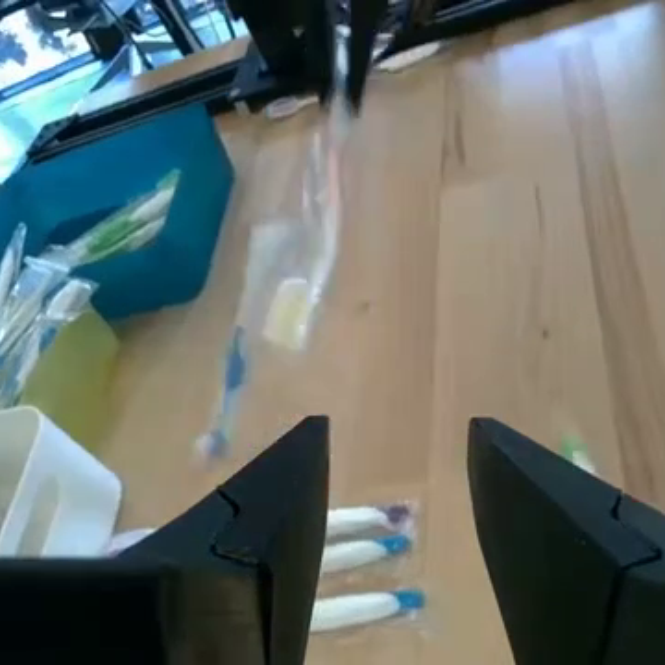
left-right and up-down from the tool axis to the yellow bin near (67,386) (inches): left 7.9, then down 4.6
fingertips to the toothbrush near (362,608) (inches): 8.0
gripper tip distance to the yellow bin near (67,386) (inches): 14.3
